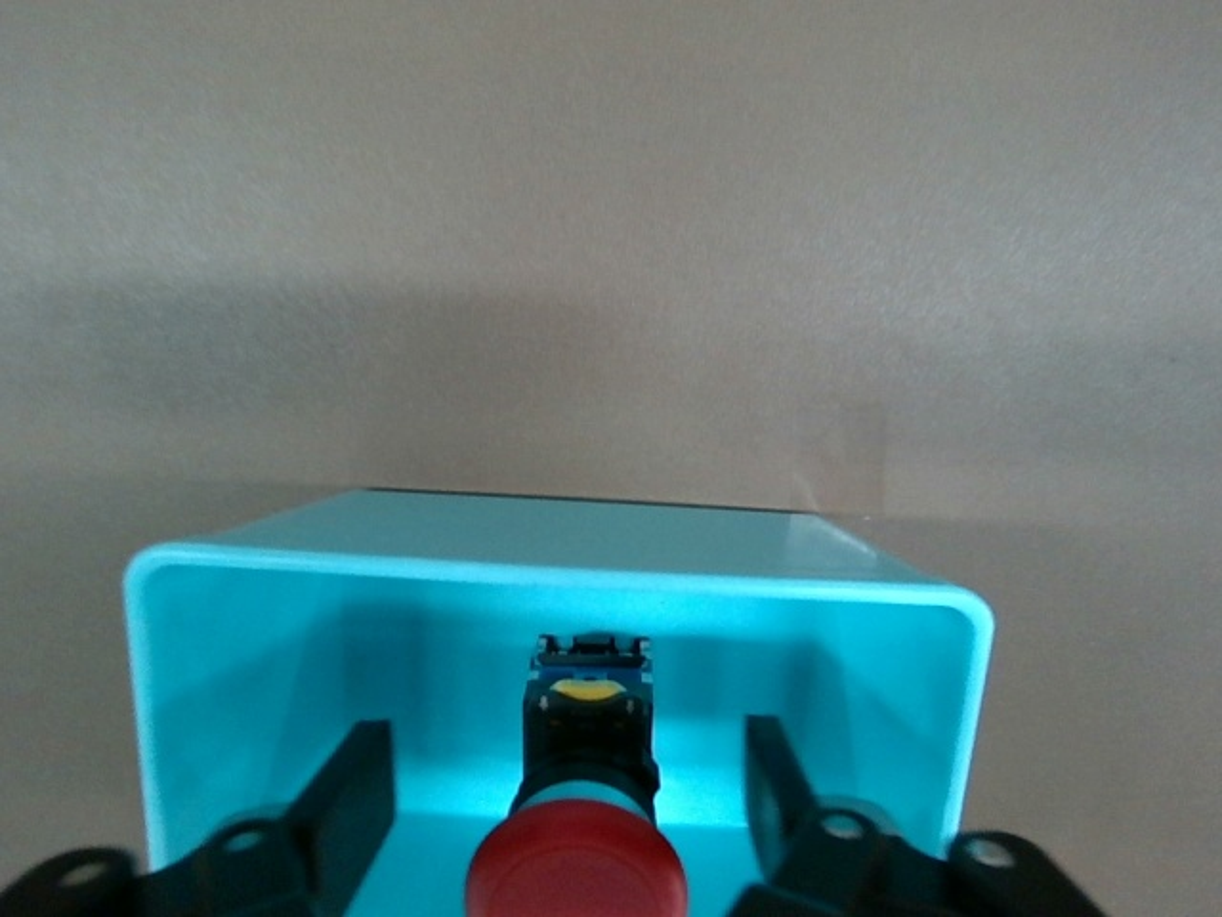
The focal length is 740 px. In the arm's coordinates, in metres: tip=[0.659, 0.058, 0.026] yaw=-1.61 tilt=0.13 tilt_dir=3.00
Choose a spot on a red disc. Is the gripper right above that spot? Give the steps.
Red disc: pixel (566, 858)
Where the gripper would land: (580, 670)
Offset right in the image: about 0.003 m
Offset up in the image: about 0.010 m, ignoring height (the point only appears below the landing spot because of the viewpoint)
Image right, in the arm's axes = (cos(yaw), sin(yaw)) = (cos(-1.61), sin(-1.61)) = (-0.039, -0.999)
Image up, in the arm's axes = (-sin(yaw), cos(yaw)) = (0.999, -0.039)
Move = offset right * image right + offset up * image up = 0.003 * (-0.039, -0.999) + 0.010 * (0.999, -0.039) = (0.010, -0.003) m
New position = tip + move = (0.659, 0.058) + (0.010, -0.003) = (0.669, 0.055) m
Distance to move = sqrt(0.010^2 + (-0.003)^2) = 0.010 m
Lined up (within 0.02 m)? 0.010 < 0.02, so yes
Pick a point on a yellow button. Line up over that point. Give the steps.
Yellow button: pixel (575, 688)
Where the gripper would land: (580, 670)
Offset right in the image: about 0.002 m
Offset up in the image: about 0.018 m, ignoring height (the point only appears below the landing spot because of the viewpoint)
Image right, in the arm's axes = (cos(yaw), sin(yaw)) = (cos(-1.61), sin(-1.61)) = (-0.039, -0.999)
Image up, in the arm's axes = (-sin(yaw), cos(yaw)) = (0.999, -0.039)
Move = offset right * image right + offset up * image up = 0.002 * (-0.039, -0.999) + 0.018 * (0.999, -0.039) = (0.018, -0.003) m
New position = tip + move = (0.659, 0.058) + (0.018, -0.003) = (0.677, 0.055) m
Distance to move = sqrt(0.018^2 + (-0.003)^2) = 0.018 m
Lined up before moving (within 0.02 m)? 0.018 < 0.02, so yes
